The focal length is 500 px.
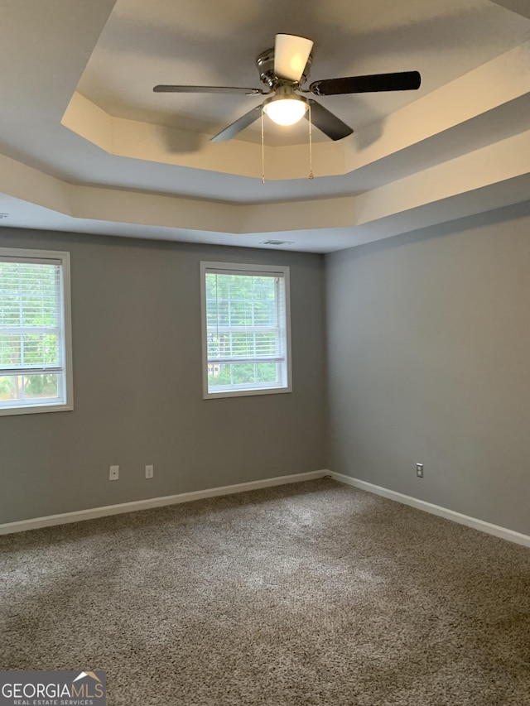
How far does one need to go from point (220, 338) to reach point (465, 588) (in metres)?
3.01

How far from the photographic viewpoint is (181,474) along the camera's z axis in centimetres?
467

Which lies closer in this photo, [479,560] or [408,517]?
[479,560]

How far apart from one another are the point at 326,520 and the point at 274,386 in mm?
1615

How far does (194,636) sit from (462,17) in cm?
309

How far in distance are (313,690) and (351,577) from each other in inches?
41.0

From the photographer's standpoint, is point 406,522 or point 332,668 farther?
point 406,522

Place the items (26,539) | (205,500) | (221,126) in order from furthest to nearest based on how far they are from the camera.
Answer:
(205,500) > (26,539) > (221,126)

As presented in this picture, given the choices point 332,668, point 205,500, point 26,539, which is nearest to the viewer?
point 332,668

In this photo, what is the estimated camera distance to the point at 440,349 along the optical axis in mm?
4121

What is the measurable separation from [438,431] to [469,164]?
6.85 feet

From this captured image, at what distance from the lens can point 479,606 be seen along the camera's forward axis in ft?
8.82

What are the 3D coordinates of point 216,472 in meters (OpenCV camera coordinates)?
(-0.47, 1.14, 4.83)

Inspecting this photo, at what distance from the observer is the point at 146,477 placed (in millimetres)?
4512

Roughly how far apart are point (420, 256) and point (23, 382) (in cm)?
346

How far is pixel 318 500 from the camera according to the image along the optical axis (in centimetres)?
461

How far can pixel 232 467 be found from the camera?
4.91 m

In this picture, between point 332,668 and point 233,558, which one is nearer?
point 332,668

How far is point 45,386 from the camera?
4188mm

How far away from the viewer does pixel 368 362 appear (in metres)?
4.89

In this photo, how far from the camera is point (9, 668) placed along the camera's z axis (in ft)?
7.29

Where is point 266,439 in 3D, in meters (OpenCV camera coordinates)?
(0.01, 0.88, 5.11)

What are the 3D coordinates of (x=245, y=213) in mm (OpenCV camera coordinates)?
(-170, -1221, 4391)
